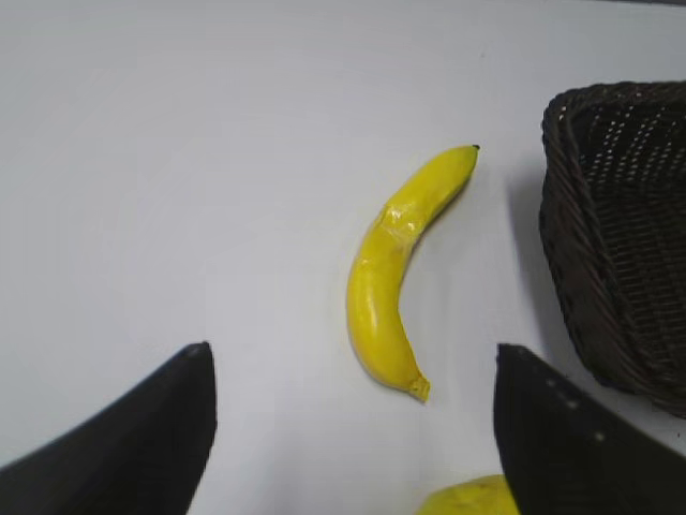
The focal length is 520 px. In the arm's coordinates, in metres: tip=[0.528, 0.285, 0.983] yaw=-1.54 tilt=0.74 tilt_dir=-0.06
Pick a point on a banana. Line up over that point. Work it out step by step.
Banana: pixel (393, 274)
Going straight down, the gripper lands at: (318, 427)
Offset right in the picture ≈ 0.046 m
Offset up in the picture ≈ 0.095 m
Picture right, in the arm's axes = (cos(yaw), sin(yaw)) = (cos(-1.54), sin(-1.54)) = (0.031, -1.000)
Picture up, in the arm's axes = (-sin(yaw), cos(yaw)) = (1.000, 0.031)
Move = offset right · picture right + offset up · picture up = 0.046 · (0.031, -1.000) + 0.095 · (1.000, 0.031) = (0.096, -0.043) m
Target = tip + move = (0.528, 0.285) + (0.096, -0.043) = (0.624, 0.242) m
Distance to move = √(0.096² + (-0.043)²) = 0.105 m
Lined up before the move (within 0.02 m)? 0.105 ≥ 0.02, so no
